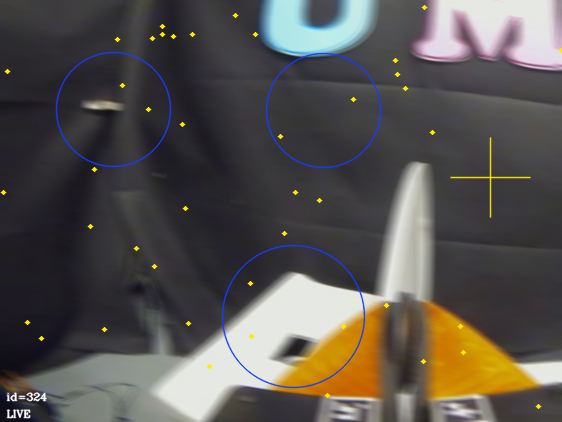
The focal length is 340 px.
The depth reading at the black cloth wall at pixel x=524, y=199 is 59 cm.
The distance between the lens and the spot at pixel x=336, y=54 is 69 cm.
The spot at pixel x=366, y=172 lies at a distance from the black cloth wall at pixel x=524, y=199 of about 36 cm.
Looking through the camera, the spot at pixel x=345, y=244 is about 80 cm away.
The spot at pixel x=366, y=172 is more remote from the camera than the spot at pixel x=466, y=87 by 14 cm.
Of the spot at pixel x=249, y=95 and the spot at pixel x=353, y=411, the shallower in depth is the spot at pixel x=353, y=411.
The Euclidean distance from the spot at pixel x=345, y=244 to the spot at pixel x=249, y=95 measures 48 cm.
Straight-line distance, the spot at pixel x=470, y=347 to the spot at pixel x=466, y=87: 69 cm.
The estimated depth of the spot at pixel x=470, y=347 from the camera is 9 cm.
